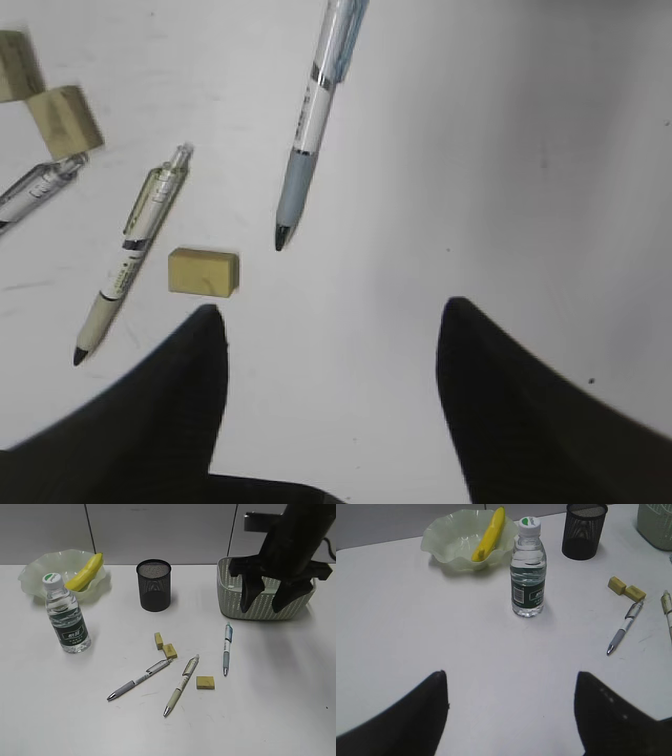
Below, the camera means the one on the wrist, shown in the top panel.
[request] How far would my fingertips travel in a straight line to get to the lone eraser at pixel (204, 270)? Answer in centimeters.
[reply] Estimated at 15.9 cm.
